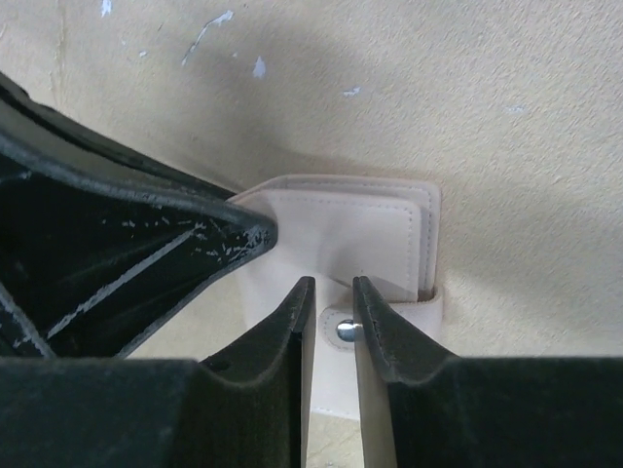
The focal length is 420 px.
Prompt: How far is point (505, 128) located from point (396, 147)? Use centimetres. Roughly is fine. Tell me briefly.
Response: The 3D distance between point (505, 128) and point (396, 147) comes to 4 centimetres.

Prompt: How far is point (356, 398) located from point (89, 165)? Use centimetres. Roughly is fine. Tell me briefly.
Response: The 3D distance between point (356, 398) and point (89, 165) comes to 14 centimetres.

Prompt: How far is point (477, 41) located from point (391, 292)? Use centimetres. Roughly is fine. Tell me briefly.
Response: The 3D distance between point (477, 41) and point (391, 292) comes to 9 centimetres.

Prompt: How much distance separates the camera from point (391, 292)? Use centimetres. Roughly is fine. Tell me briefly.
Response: Looking through the camera, point (391, 292) is about 15 centimetres away.

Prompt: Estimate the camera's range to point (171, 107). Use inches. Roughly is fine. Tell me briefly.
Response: Point (171, 107) lies at roughly 7 inches from the camera.

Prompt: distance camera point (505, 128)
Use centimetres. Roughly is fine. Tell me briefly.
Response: The z-distance from the camera to point (505, 128) is 13 centimetres.

